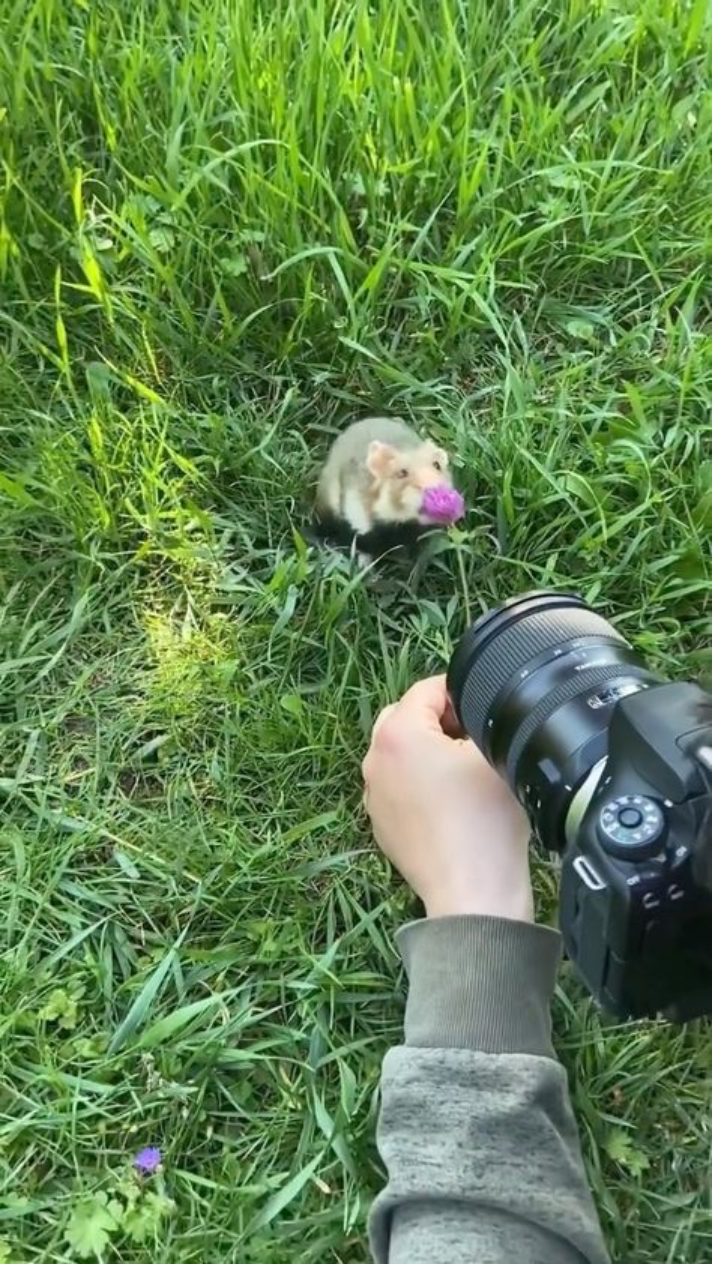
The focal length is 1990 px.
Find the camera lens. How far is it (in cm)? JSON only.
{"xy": [541, 694], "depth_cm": 104.7}
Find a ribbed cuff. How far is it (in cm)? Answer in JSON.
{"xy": [479, 984], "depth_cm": 105.4}
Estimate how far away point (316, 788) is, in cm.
123.1
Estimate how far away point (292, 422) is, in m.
1.33
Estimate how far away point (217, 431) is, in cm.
130.3
